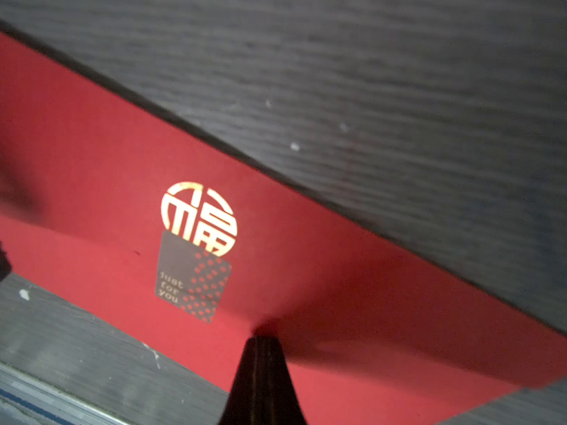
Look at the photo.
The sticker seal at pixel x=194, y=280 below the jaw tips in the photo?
no
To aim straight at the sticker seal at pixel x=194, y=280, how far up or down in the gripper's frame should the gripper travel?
up by 1.2 in
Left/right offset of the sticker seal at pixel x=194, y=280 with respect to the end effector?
left by 1.1 in
